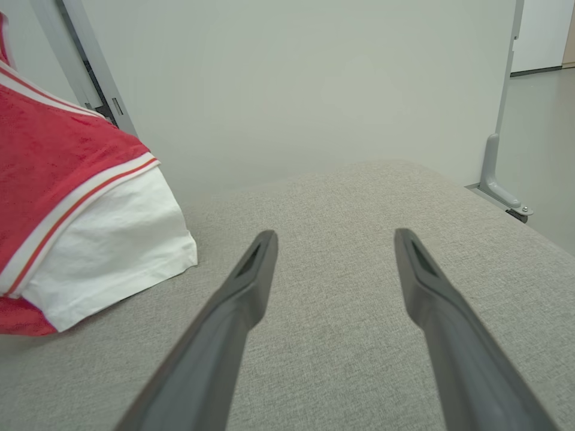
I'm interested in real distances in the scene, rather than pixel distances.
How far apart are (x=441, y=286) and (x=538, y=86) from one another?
3568 millimetres

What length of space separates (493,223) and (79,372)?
0.389 meters

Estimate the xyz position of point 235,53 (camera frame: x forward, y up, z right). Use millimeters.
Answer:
(632, 340, -107)

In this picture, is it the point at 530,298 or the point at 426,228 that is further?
the point at 426,228

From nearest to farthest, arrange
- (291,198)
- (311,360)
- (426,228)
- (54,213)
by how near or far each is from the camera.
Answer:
1. (311,360)
2. (54,213)
3. (426,228)
4. (291,198)

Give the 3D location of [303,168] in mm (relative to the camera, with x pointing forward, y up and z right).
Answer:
(778, 124, 44)

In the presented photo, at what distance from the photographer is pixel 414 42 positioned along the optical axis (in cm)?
66.8

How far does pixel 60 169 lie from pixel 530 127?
2.280 meters

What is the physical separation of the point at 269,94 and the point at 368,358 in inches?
24.39

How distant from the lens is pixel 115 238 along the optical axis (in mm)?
279

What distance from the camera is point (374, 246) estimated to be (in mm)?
288

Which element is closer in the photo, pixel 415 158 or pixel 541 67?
pixel 415 158

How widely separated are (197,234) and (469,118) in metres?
0.810

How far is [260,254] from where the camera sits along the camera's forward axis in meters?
0.094

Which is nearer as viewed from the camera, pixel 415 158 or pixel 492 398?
pixel 492 398

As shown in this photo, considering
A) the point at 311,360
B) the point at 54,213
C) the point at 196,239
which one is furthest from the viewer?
the point at 196,239

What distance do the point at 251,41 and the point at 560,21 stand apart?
352.4 centimetres

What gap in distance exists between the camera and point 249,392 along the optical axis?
0.638 feet

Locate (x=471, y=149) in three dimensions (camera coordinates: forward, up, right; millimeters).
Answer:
(834, 200, 560)

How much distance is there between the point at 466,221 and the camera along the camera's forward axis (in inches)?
11.76

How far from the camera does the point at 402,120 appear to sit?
2.482ft

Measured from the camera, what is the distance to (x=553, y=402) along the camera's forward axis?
5.76 inches

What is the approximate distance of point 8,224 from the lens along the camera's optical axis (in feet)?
0.793
